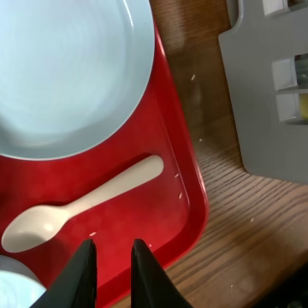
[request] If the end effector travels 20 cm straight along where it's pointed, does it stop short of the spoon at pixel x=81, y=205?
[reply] no
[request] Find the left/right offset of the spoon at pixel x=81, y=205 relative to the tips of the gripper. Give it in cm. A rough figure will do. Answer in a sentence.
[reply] The lateral move that lines the hand up with the spoon at pixel x=81, y=205 is 3 cm to the left.
